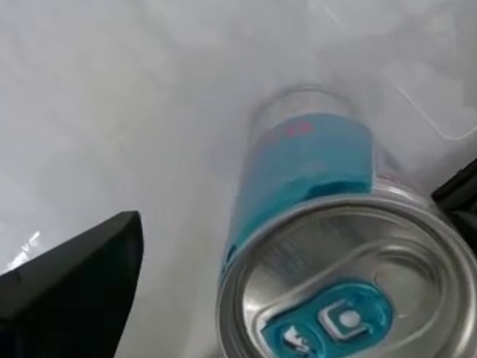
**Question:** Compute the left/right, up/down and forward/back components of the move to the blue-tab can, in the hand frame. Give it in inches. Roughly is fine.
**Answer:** right 0 inches, down 0 inches, back 1 inch

